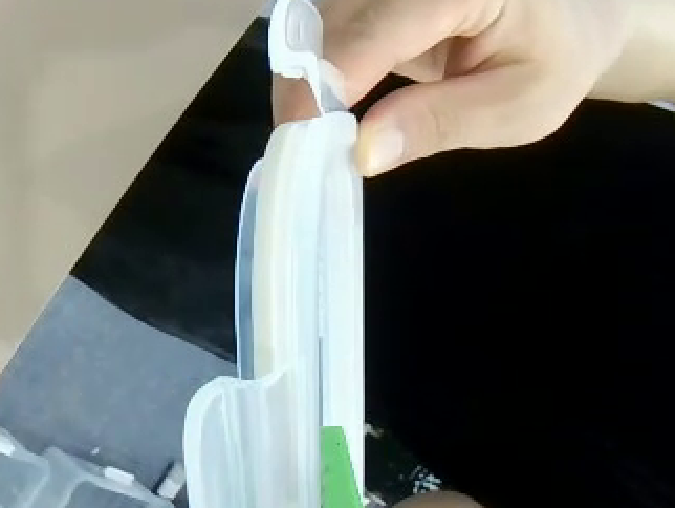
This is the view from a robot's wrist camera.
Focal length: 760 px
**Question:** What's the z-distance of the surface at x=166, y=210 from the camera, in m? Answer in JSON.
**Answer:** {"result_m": 0.638}

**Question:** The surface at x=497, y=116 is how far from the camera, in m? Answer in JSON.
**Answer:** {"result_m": 0.238}

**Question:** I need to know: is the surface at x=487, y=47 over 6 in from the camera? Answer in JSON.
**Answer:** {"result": true}

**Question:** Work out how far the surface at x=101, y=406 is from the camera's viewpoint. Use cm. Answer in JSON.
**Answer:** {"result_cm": 179.4}

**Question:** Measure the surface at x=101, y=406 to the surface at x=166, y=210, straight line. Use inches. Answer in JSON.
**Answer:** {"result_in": 51.2}

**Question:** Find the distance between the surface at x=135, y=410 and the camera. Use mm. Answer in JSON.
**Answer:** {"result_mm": 1883}

